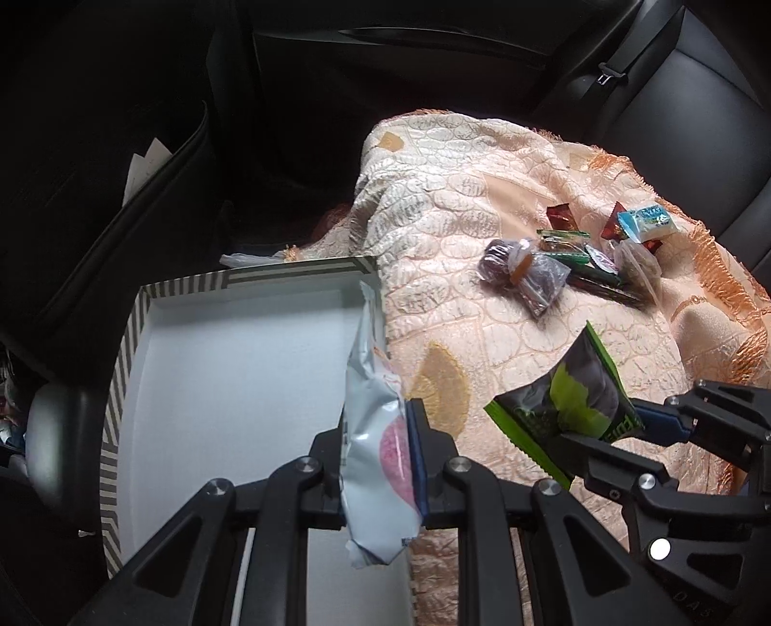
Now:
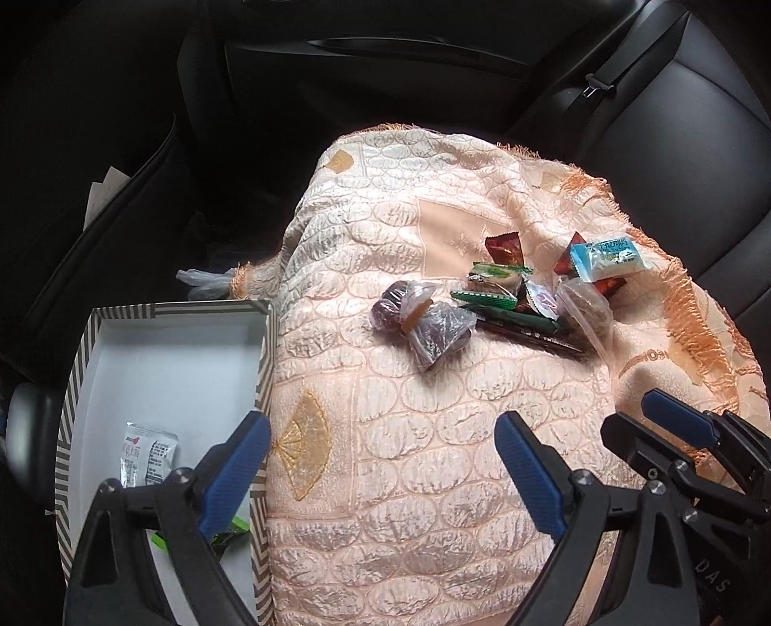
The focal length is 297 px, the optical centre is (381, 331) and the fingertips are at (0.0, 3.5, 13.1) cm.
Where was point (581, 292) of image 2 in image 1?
[637, 249]
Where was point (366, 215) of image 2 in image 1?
[443, 185]
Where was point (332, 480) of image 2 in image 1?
[477, 428]
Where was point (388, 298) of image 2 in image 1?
[491, 253]
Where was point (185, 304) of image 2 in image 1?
[267, 268]
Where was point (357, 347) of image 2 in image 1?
[471, 299]
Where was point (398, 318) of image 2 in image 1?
[507, 270]
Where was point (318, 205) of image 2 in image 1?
[386, 178]
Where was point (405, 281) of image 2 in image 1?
[500, 240]
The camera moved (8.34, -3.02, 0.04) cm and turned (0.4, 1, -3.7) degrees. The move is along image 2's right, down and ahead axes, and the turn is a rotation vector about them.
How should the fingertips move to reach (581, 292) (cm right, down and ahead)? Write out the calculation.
In image 1: (637, 249)
Lens distortion: too large to triangulate
Estimated depth ≈ 20.5 cm
Right of the camera ≈ 16.8 cm
Down from the camera ≈ -3.2 cm
From the fingertips = (right, down, depth) − fingertips = (16.8, -3.2, 20.5) − (0.0, 3.5, 13.1) = (16.8, -6.7, 7.4) cm
Would the fingertips close on that exact spot? no
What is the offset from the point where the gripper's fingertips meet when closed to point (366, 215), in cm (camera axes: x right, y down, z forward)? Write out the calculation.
In image 1: (443, 185)
Lens distortion: too large to triangulate
Estimated depth ≈ 27.8 cm
Right of the camera ≈ -1.5 cm
Down from the camera ≈ -11.4 cm
From the fingertips = (right, down, depth) − fingertips = (-1.5, -11.4, 27.8) − (0.0, 3.5, 13.1) = (-1.5, -14.9, 14.7) cm
Would the fingertips close on that exact spot? no
